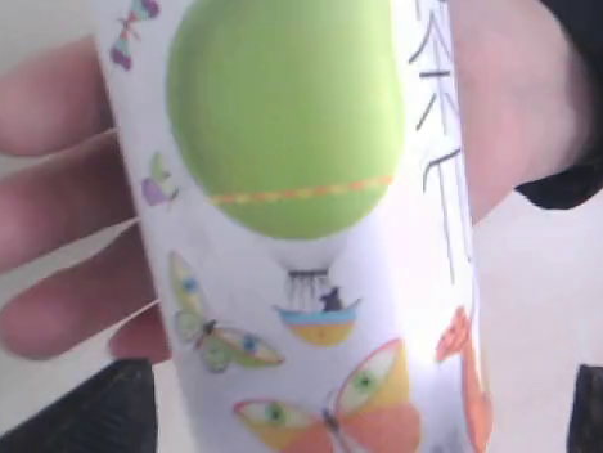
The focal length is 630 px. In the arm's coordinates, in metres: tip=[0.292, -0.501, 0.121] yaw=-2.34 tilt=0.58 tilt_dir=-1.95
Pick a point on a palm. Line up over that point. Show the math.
Palm: at (508, 101)
Spot straight below the gripper: (373, 408)
Error right in the picture ≈ 0.051 m
Error up in the picture ≈ 0.059 m
Picture right, in the arm's axes = (cos(yaw), sin(yaw)) = (cos(-2.34), sin(-2.34)) = (-0.696, -0.718)
Picture up, in the arm's axes = (-sin(yaw), cos(yaw)) = (0.718, -0.696)
Move = error right × picture right + error up × picture up = 0.051 × (-0.696, -0.718) + 0.059 × (0.718, -0.696) = (0.007, -0.078) m
Goal = tip + move = (0.292, -0.501) + (0.007, -0.078) = (0.299, -0.579) m
Distance to move = √(0.007² + (-0.078)²) = 0.078 m
Already lined up (within 0.02 m)? 0.078 ≥ 0.02, so no
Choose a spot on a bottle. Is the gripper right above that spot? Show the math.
Bottle: at (304, 281)
Spot straight below the gripper: (373, 408)
Error right in the picture ≈ -0.021 m
Error up in the picture ≈ 0.029 m
Picture right, in the arm's axes = (cos(yaw), sin(yaw)) = (cos(-2.34), sin(-2.34)) = (-0.696, -0.718)
Picture up, in the arm's axes = (-sin(yaw), cos(yaw)) = (0.718, -0.696)
Move = error right × picture right + error up × picture up = -0.021 × (-0.696, -0.718) + 0.029 × (0.718, -0.696) = (0.035, -0.005) m
Goal = tip + move = (0.292, -0.501) + (0.035, -0.005) = (0.327, -0.506) m
Distance to move = √(0.035² + (-0.005)²) = 0.035 m
Lined up (within 0.02 m)? 0.035 ≥ 0.02, so no
